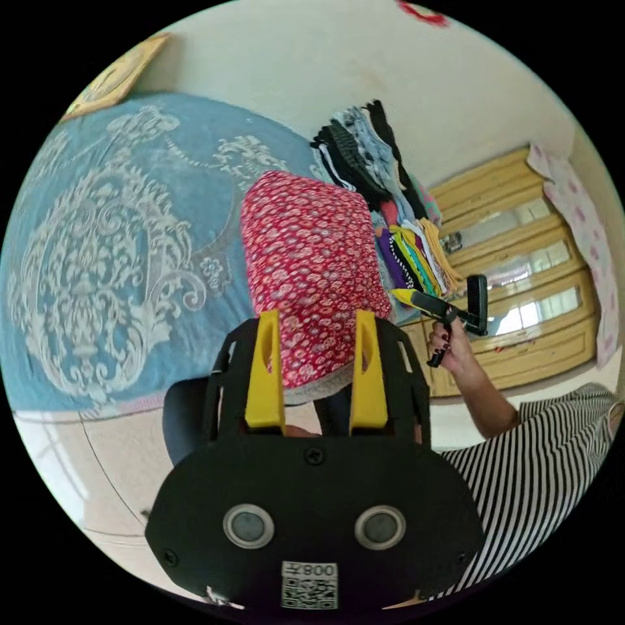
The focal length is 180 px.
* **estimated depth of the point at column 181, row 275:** 270 millimetres.
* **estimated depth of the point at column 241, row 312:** 334 millimetres.
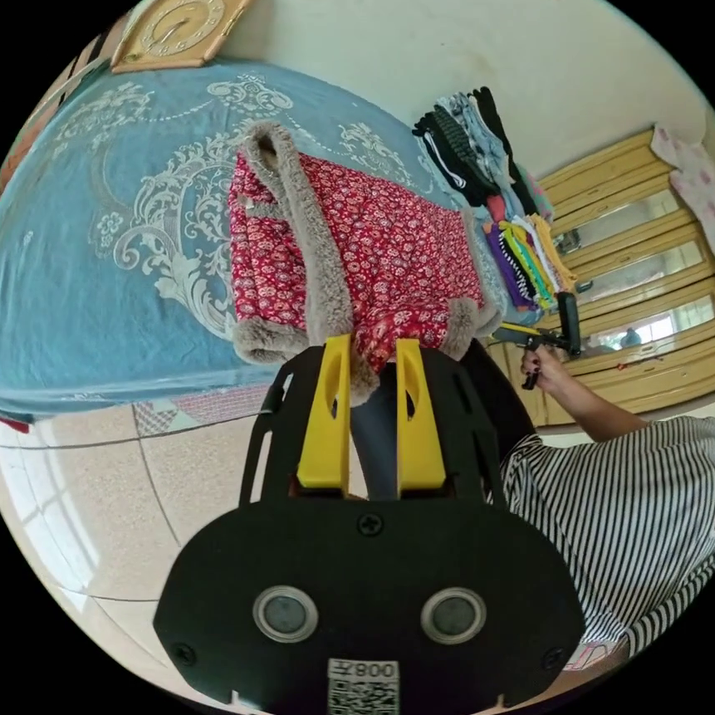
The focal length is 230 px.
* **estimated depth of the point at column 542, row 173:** 1160 millimetres.
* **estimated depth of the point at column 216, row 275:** 293 millimetres.
